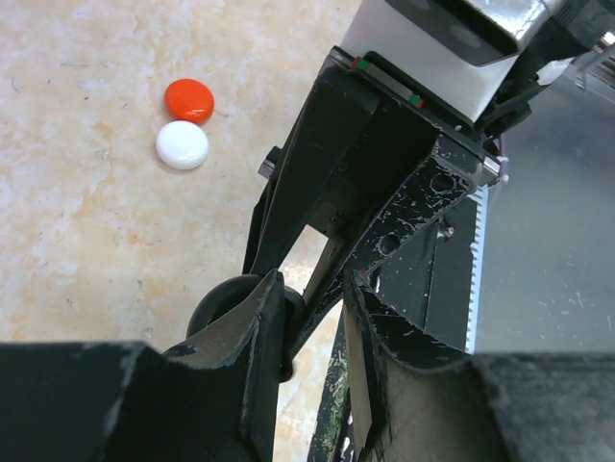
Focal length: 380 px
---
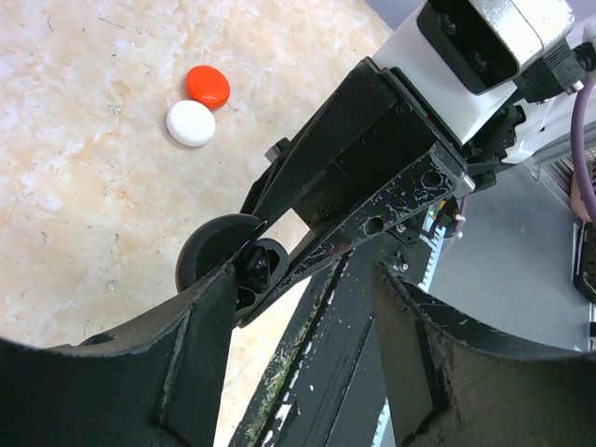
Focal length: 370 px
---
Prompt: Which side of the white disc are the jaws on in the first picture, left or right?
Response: right

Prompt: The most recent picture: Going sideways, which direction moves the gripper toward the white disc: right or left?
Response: left

